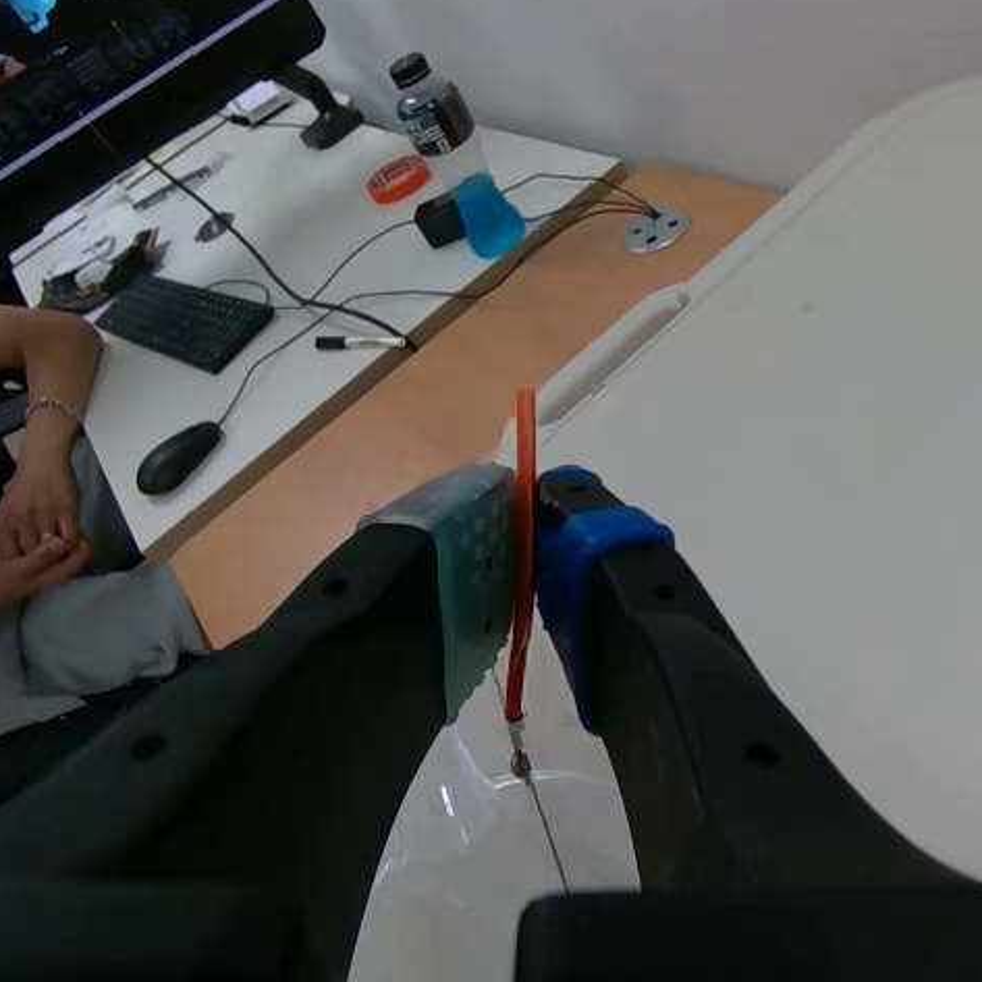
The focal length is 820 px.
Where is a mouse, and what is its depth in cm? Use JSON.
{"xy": [175, 457], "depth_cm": 86.8}
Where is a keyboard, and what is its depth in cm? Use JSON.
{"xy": [175, 324], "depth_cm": 110.2}
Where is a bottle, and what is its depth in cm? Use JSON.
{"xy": [439, 125], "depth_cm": 82.7}
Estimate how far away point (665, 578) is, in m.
0.094
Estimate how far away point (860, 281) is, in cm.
38.2
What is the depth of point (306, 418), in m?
0.865
